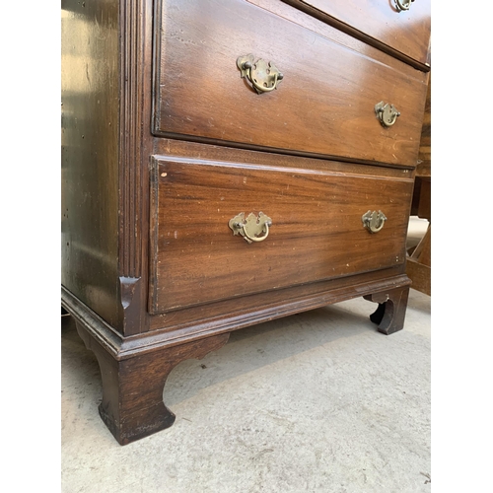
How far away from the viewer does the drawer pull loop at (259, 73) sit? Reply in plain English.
The distance between the camera and the drawer pull loop at (259, 73) comes out to 38.4 inches.

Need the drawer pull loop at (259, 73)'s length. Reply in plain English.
The estimate for the length of the drawer pull loop at (259, 73) is 3.6 inches.

